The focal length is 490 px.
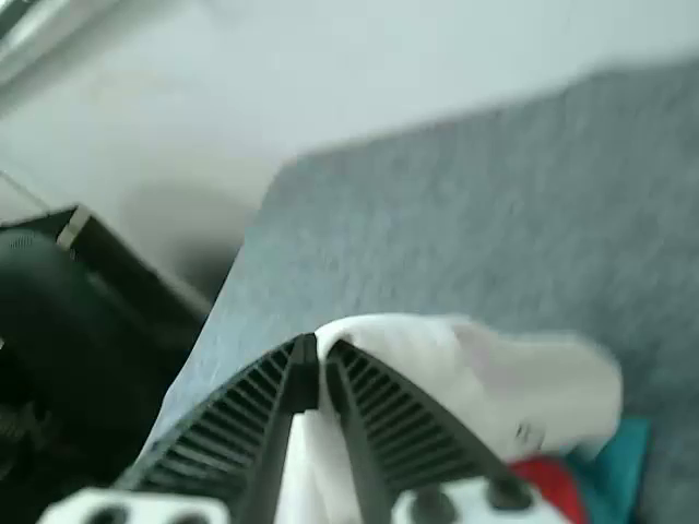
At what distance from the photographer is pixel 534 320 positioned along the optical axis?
0.341 meters

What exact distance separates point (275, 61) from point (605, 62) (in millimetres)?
298

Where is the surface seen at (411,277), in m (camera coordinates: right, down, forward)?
(0.054, 0.013, 0.420)

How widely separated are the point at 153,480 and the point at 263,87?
500mm

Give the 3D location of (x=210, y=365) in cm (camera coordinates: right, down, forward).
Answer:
(-13.6, 10.1, 49.0)

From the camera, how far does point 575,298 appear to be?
0.335 m

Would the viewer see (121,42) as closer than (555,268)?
No

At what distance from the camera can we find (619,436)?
26.2cm

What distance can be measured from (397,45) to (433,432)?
1.374 ft

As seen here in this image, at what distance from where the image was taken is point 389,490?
0.259 feet

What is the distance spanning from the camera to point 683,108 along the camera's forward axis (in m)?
0.371

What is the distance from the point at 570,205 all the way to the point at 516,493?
1.131 ft

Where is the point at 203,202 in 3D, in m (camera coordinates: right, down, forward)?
(-0.217, -0.092, 0.747)

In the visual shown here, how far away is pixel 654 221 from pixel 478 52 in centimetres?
20.2

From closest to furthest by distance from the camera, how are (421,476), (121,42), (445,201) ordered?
(421,476)
(445,201)
(121,42)

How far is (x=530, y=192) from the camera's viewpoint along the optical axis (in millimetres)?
405

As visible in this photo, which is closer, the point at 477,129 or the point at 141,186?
the point at 477,129

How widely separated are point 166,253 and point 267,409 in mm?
889

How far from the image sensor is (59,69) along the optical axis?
588 millimetres

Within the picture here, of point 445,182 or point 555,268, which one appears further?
point 445,182

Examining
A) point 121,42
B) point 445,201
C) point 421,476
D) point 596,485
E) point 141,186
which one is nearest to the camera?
point 421,476

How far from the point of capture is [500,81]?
1.460ft

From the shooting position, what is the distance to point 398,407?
99 millimetres
